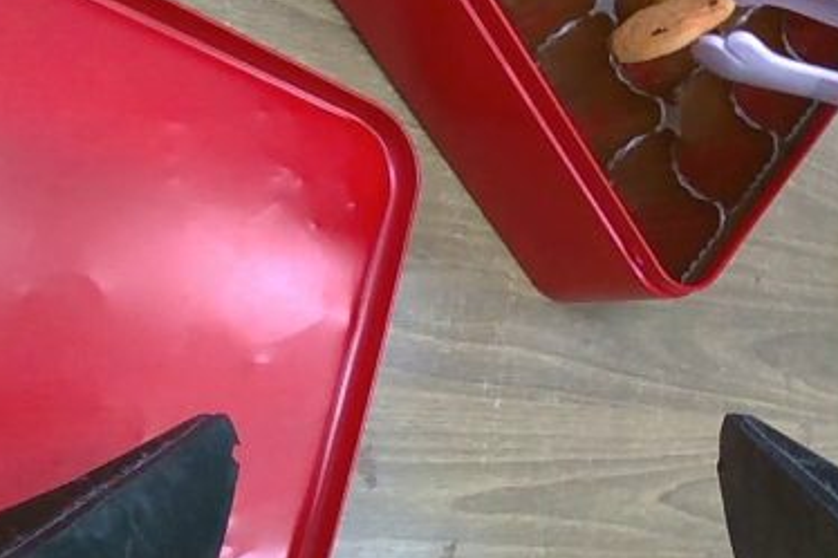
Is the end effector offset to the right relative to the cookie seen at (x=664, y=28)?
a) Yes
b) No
b
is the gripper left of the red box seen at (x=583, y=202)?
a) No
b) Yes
b
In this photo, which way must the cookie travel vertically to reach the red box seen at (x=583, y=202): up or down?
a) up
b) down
b
